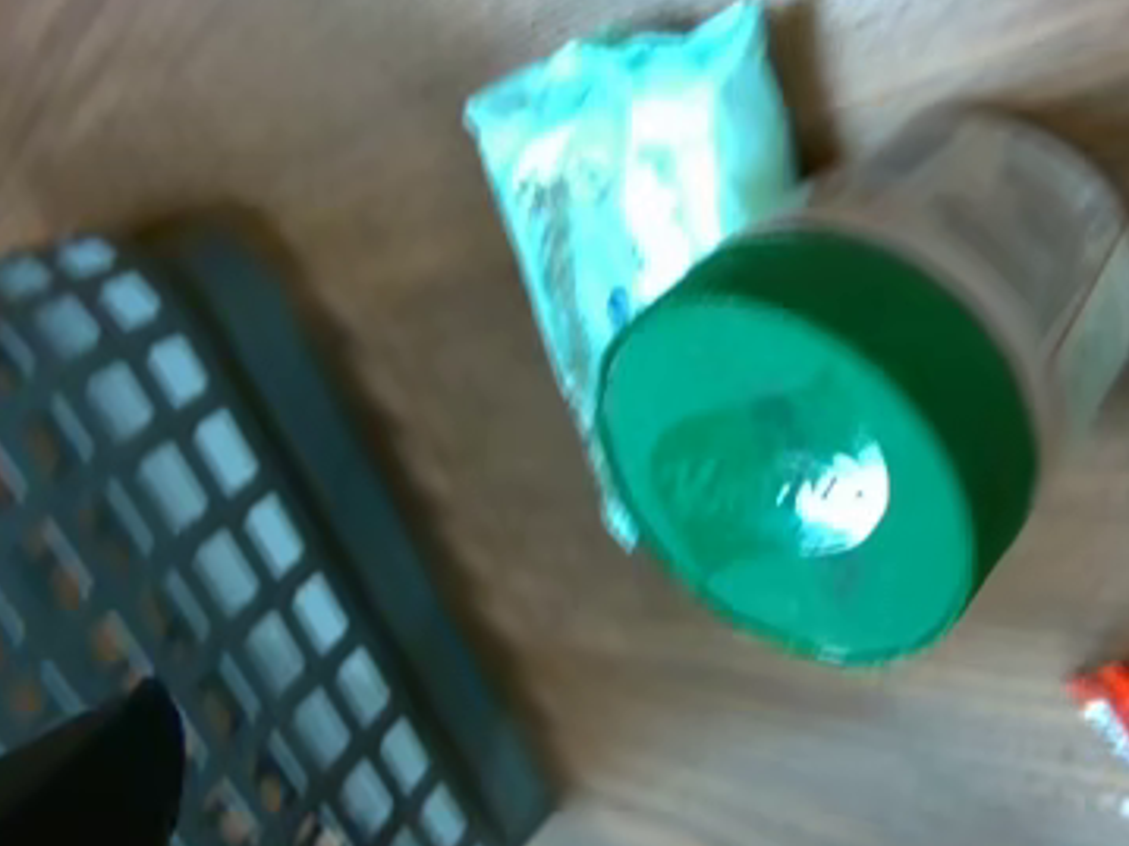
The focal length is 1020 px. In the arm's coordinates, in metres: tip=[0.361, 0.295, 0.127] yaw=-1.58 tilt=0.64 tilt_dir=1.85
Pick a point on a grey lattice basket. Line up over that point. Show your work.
Grey lattice basket: at (36, 498)
Where the gripper would land: (939, 424)
Offset right in the picture ≈ -0.265 m
Offset up in the picture ≈ -0.129 m
Picture right, in the arm's axes = (cos(yaw), sin(yaw)) = (cos(-1.58), sin(-1.58)) = (-0.009, -1.000)
Picture up, in the arm's axes = (-sin(yaw), cos(yaw)) = (1.000, -0.009)
Move = offset right × picture right + offset up × picture up = -0.265 × (-0.009, -1.000) + (-0.129) × (1.000, -0.009) = (-0.127, 0.266) m
New position = tip + move = (0.361, 0.295) + (-0.127, 0.266) = (0.234, 0.561) m
Length of the move = √((-0.127)² + 0.266²) = 0.295 m
Lined up already (within 0.02 m)? 0.295 ≥ 0.02, so no
